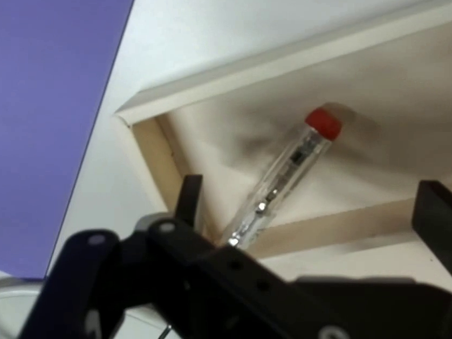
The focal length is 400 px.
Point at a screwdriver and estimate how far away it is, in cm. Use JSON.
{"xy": [280, 183], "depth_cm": 17.3}
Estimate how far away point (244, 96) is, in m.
0.172
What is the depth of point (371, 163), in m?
0.180
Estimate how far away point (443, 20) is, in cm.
13.4
